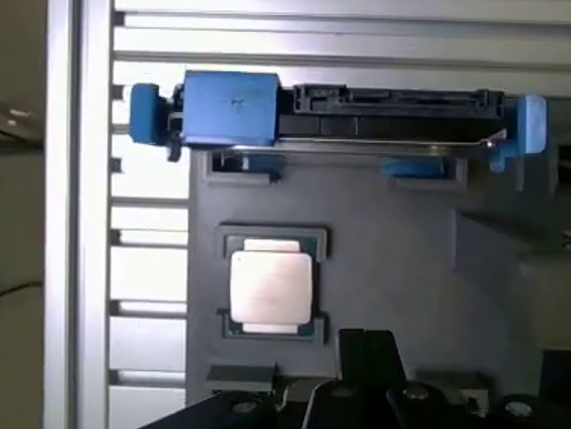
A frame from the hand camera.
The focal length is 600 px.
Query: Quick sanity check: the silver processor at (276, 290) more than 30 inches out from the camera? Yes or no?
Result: No
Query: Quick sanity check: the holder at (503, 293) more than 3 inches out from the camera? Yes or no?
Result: Yes
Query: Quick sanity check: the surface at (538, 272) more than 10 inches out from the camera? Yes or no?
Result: No
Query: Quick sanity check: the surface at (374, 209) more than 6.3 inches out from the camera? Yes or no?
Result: Yes
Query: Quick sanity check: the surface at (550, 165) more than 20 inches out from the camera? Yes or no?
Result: No
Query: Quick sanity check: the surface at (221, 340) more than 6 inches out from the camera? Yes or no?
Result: Yes
